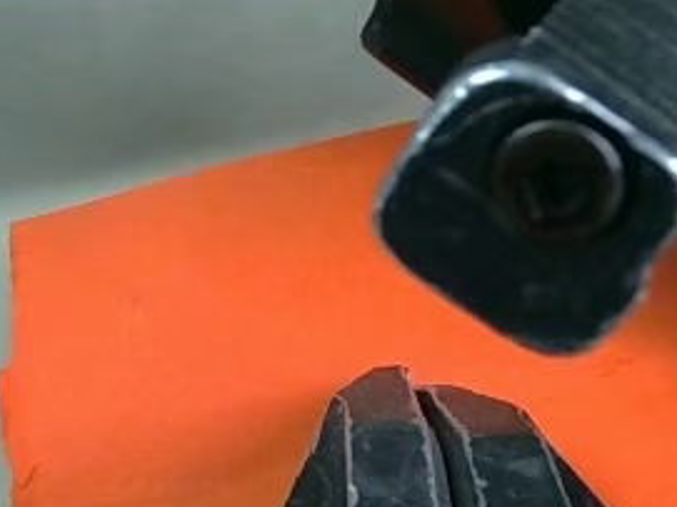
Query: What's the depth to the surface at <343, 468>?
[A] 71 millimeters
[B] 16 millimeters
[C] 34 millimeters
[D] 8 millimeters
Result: [A]
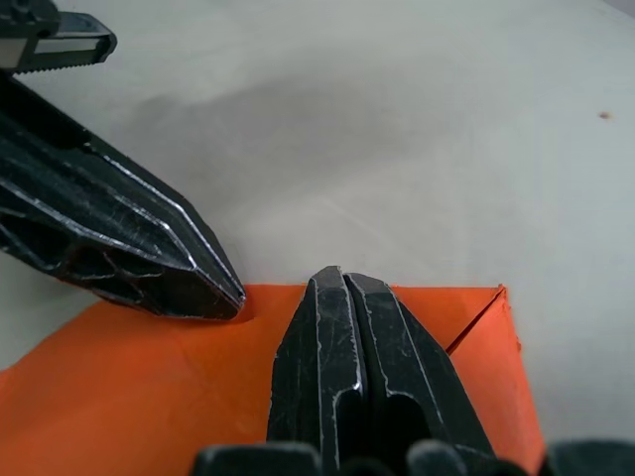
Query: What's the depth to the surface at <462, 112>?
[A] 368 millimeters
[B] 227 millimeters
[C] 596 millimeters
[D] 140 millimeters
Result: [D]
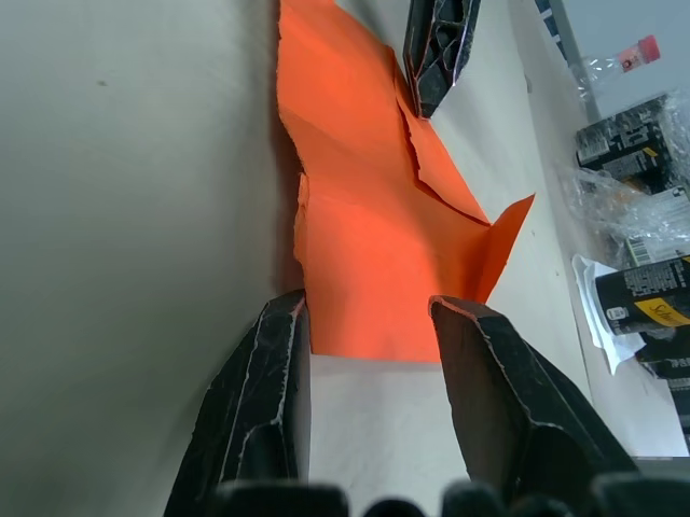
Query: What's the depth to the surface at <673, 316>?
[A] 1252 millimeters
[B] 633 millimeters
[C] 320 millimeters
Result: [C]
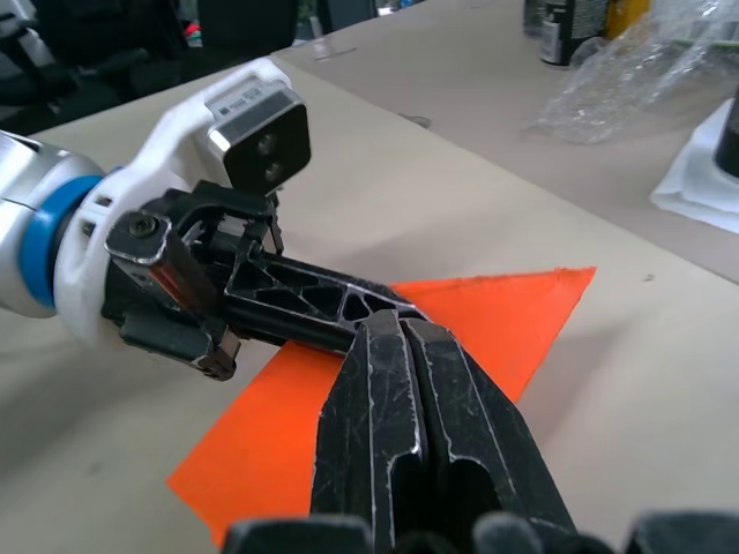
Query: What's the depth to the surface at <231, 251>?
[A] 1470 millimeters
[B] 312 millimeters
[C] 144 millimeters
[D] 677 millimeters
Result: [C]
